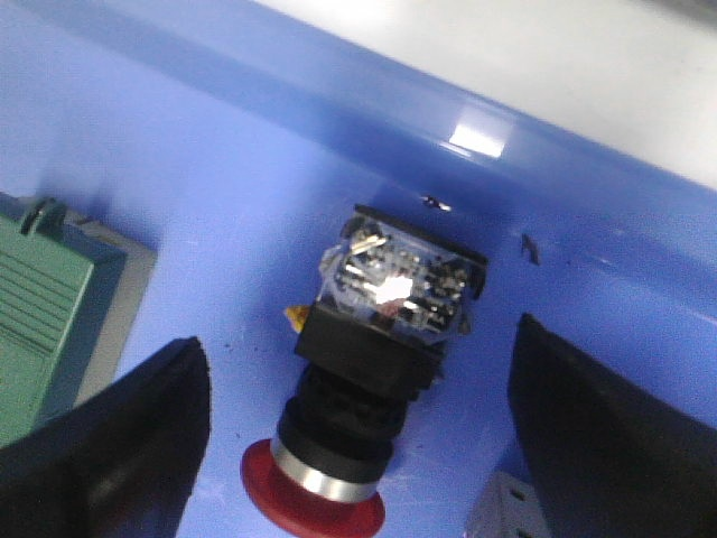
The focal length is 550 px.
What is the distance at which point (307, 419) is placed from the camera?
0.132 metres

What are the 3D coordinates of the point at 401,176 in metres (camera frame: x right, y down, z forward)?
(0.011, -0.018, 0.148)

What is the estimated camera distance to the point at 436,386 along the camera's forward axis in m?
0.155

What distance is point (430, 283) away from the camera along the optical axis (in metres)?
0.124

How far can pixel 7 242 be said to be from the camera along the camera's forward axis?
14.4cm

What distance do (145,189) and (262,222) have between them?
0.038 meters

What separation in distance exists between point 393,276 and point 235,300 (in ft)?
0.197

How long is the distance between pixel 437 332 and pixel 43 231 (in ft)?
0.341

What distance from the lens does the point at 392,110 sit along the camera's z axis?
0.410 feet

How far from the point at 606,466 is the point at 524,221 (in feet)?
0.231

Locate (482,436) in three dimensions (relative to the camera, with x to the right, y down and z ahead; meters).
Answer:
(0.034, 0.053, 0.153)

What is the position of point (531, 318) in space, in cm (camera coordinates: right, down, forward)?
(3.8, 1.6, 12.1)

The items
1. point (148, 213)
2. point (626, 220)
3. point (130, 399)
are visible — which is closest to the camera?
point (130, 399)

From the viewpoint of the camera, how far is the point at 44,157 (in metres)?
0.172

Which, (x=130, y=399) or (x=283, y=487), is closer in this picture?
(x=130, y=399)

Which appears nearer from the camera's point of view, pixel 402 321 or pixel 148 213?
pixel 402 321

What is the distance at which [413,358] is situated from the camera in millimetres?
125

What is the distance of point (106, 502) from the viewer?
0.074 meters

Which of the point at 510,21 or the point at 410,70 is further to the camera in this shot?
the point at 510,21

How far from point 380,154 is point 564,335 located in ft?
0.225

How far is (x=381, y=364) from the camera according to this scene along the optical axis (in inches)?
4.94

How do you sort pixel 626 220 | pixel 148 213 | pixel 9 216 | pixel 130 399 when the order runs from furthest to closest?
pixel 148 213
pixel 9 216
pixel 626 220
pixel 130 399

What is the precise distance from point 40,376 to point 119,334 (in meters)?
0.025
